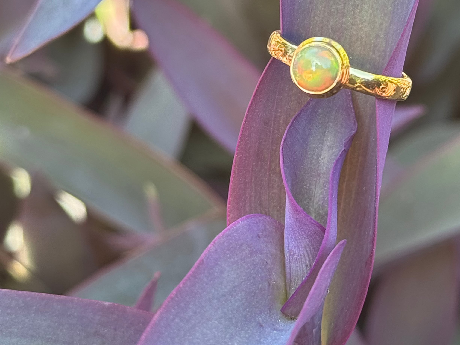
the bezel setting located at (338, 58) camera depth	12.5 cm
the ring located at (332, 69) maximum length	2.0 cm
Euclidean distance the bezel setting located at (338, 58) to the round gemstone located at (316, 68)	0.5 cm
